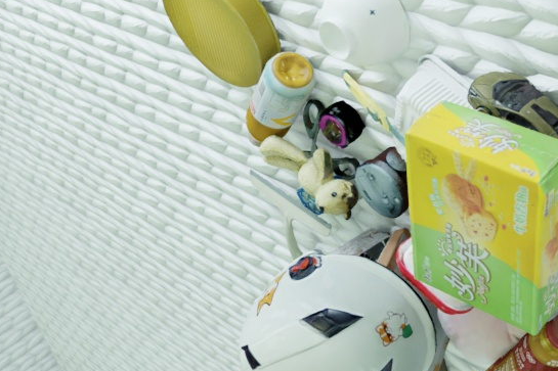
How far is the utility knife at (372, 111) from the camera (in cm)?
110.3
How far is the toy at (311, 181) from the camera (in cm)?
126.5
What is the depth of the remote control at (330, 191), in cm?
135.1
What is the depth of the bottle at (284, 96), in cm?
127.7
